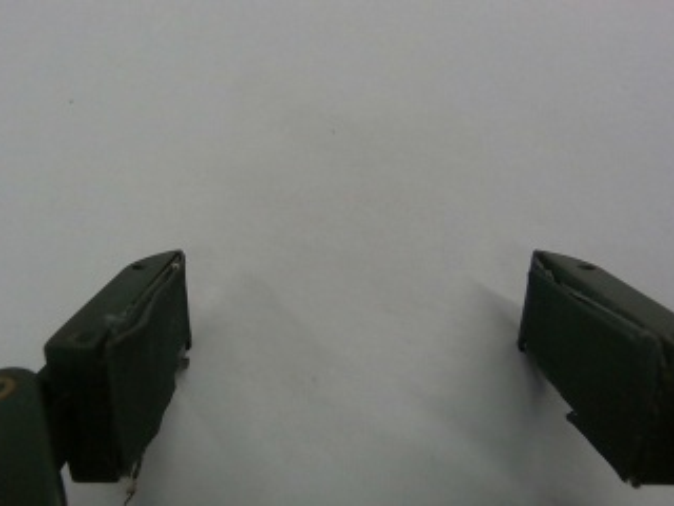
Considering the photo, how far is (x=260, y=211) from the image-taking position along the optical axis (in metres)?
0.121

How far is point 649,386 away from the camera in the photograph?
63 millimetres

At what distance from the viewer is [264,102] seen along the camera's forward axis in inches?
5.53

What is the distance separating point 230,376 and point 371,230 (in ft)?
0.165

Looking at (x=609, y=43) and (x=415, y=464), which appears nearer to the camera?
(x=415, y=464)

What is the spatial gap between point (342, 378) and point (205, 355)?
0.031 m

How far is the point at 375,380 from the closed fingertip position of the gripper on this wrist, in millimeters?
25

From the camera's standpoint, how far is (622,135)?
14.1cm

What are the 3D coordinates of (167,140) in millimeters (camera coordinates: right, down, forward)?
(-50, -33, 132)

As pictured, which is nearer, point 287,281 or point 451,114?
point 287,281

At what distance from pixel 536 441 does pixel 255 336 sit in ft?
0.211

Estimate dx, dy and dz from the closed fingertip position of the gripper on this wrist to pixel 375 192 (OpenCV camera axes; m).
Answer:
(0.007, -0.023, 0.013)

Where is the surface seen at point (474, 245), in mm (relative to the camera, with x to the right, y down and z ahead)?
(35, -2, 119)

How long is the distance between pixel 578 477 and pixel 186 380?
84 mm

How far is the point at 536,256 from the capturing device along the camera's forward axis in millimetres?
92

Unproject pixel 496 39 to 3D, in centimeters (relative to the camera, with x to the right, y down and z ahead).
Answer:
(5.5, -7.4, 16.0)

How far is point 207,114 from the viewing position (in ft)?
0.450

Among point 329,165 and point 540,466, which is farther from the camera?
point 329,165

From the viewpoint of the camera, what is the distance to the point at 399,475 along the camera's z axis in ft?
0.305

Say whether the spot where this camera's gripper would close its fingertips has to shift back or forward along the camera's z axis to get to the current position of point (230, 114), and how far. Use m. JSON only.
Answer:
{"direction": "forward", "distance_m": 0.025}

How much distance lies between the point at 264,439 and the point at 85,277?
0.197 ft

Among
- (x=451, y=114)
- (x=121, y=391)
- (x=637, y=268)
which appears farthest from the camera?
(x=451, y=114)

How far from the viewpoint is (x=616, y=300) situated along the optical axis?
0.072 meters

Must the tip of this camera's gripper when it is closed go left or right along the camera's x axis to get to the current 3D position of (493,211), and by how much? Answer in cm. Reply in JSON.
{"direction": "right", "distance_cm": 3.8}

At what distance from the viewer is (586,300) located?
0.075 metres

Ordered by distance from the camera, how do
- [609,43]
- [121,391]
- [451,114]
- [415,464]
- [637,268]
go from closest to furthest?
[121,391] < [415,464] < [637,268] < [451,114] < [609,43]

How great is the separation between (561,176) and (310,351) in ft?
0.285
